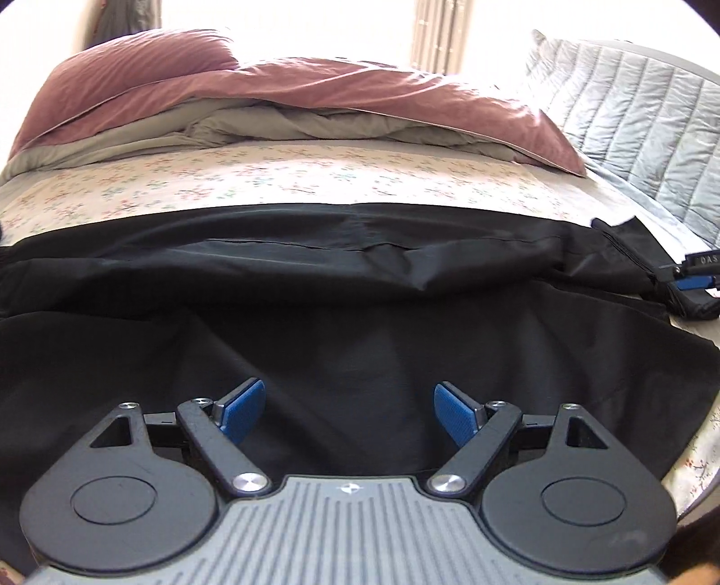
Input: Judge whether the spot at (374, 187) lies more than 24 cm away from the camera. (yes/no)
Output: Yes.
Input: Not the pixel distance, the real one: how far is the floral bed sheet @ (270, 180) from the spot at (372, 42)? Reply in plain English.
Output: The distance is about 227.6 cm.
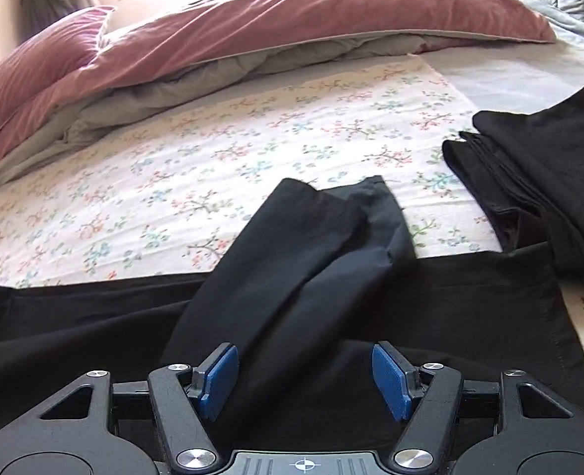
Input: Judge whether the pants @ (479, 306) lies more than 36 cm away from the camera. (yes/no)
Output: No.
Input: Not the pixel distance, the real one: how far is the spot at (300, 288) from the spot at (363, 238)? Reply in plain English.
Output: The distance is about 6.8 cm.
